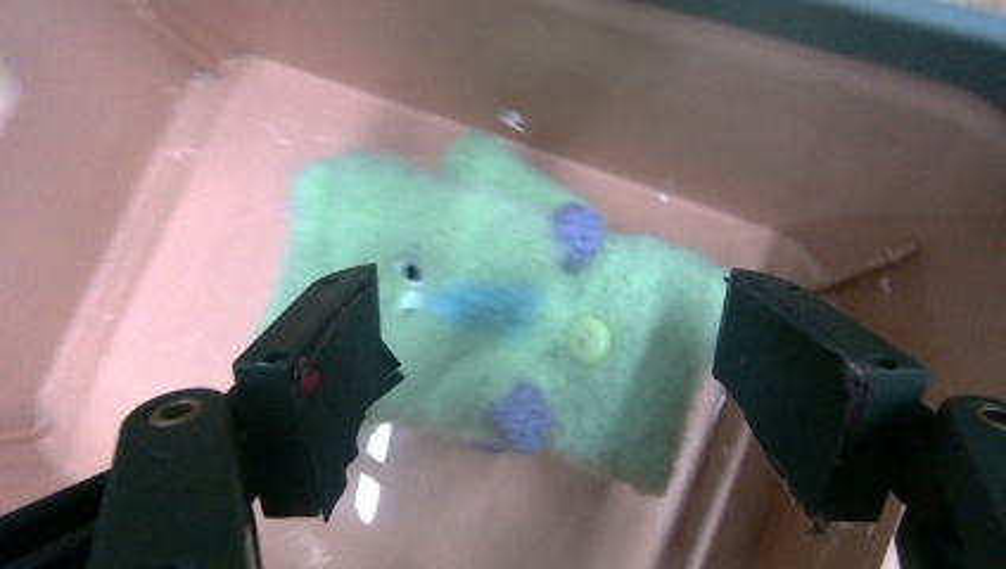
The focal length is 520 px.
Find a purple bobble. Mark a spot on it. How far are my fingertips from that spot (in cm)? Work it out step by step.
Where the fingertips would meet: at (546, 319), depth ≈ 11.4 cm
Purple bobble: at (577, 221), depth ≈ 12.8 cm
Ahead = object depth - fingertip depth = 12.8 - 11.4 = 1.4 cm
Right of the fingertips ≈ 0.9 cm
Down from the fingertips ≈ -2.3 cm
Straight-line distance = sqrt(ahead^2 + right^2 + down^2) = sqrt(1.4^2 + 0.9^2 + (-2.3)^2) = 2.8 cm
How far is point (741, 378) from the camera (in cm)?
9.1
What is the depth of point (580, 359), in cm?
13.0
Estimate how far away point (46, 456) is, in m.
0.188
